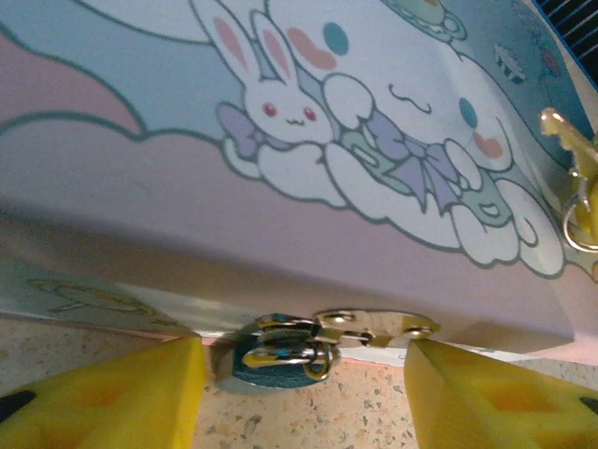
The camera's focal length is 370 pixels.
> How much distance separates the camera from pixel <561, 400>?
6.2 cm
> distance camera pixel <337, 366>
12.4 cm
> how far pixel <597, 193> from pixel <384, 224>
4.5 cm
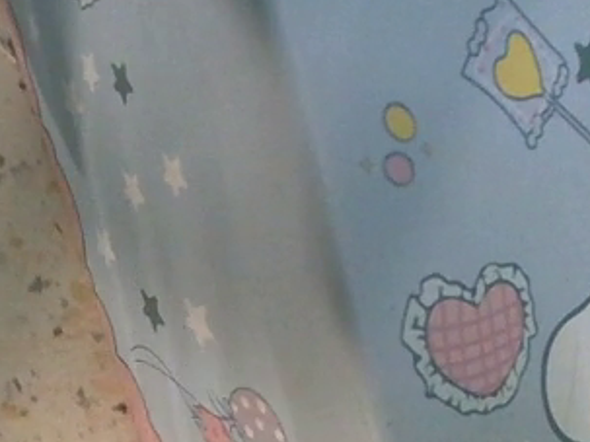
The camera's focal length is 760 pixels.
> How much distance separates the camera from pixel <4, 215>?
12.2 cm
> distance camera pixel <37, 298>
12.5 cm
> how far pixel <394, 365> from pixel <378, 254>
1.1 cm
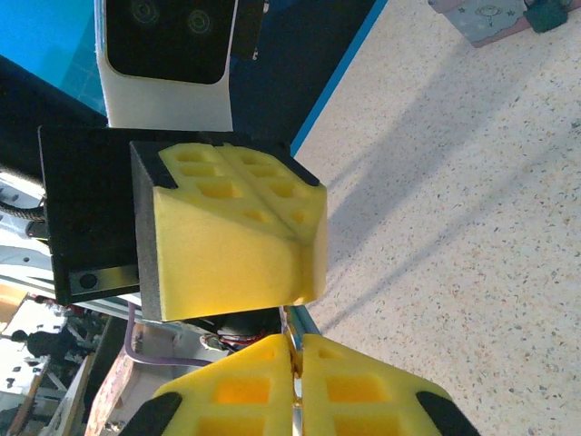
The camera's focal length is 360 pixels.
> How much distance separates the camera from pixel <172, 183>?
8.7 cm
> distance camera pixel <384, 360>
31.3 cm
> how far pixel <87, 28> from pixel <384, 360>
63.8 cm
